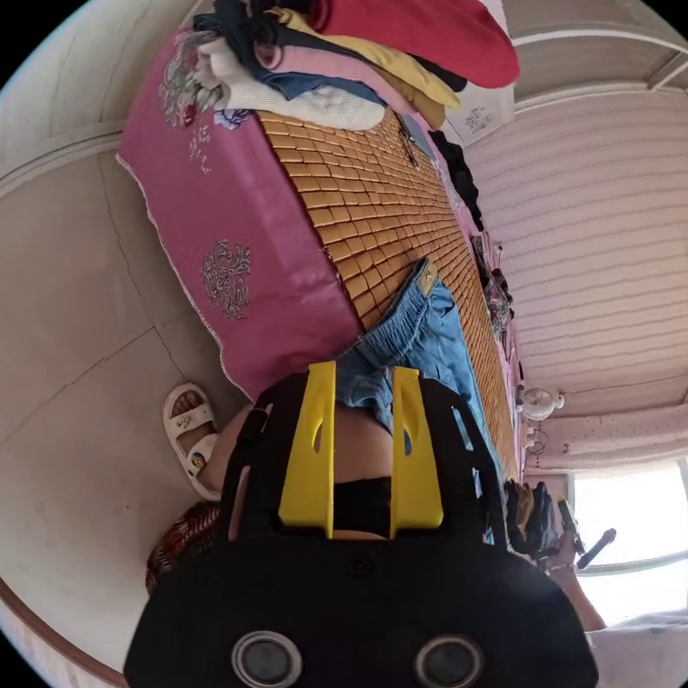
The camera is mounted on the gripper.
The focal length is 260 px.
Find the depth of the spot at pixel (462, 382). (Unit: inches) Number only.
20.3
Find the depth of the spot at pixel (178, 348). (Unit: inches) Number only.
23.6
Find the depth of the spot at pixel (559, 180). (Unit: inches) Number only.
50.4
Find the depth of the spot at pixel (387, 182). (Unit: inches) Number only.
18.3
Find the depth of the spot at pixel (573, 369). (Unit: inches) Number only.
72.0
